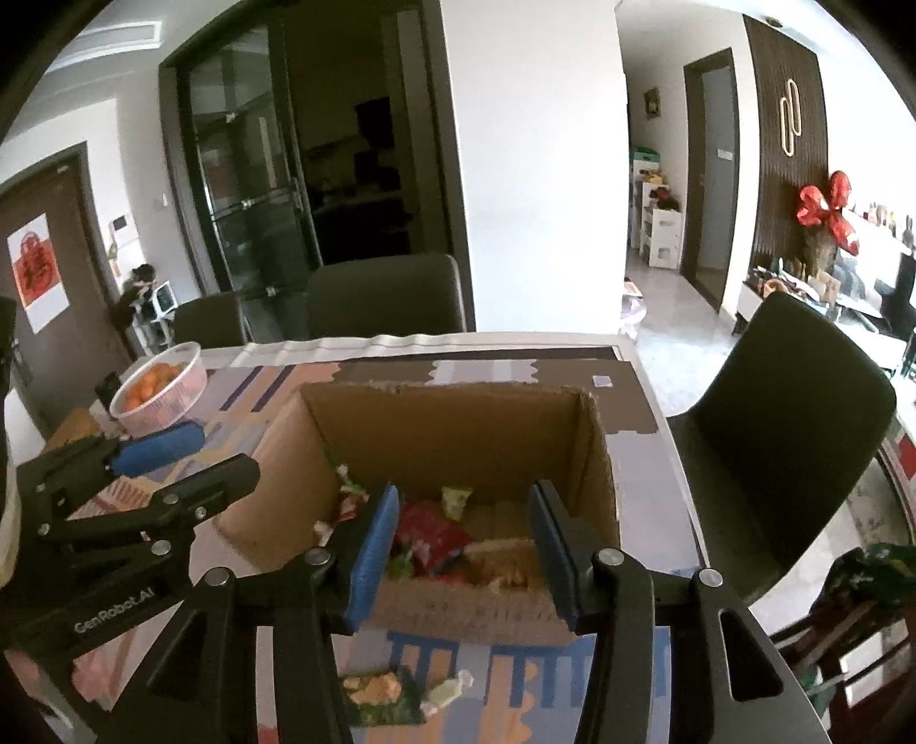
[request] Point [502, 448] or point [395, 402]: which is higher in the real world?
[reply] point [395, 402]
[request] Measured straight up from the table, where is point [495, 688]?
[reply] approximately 0.0 centimetres
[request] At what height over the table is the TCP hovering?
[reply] approximately 19.1 centimetres
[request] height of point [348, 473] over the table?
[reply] approximately 4.4 centimetres
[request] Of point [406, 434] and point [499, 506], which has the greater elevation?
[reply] point [406, 434]
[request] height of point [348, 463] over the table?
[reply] approximately 6.0 centimetres
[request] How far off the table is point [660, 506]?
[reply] approximately 0.0 centimetres
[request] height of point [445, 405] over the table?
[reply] approximately 13.5 centimetres
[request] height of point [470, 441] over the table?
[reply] approximately 9.9 centimetres
